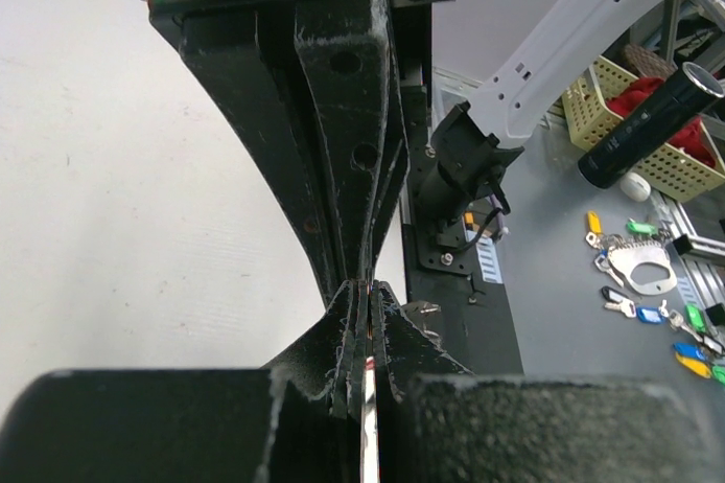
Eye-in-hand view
A horizontal line sweeps up the photo from the bottom edge. Which of the key @ [625, 305] or the black cylinder @ [690, 91] does it touch first? -> the key
Cropping away the half of the image with the key @ [625, 305], which half would be kept, left or right? -> left
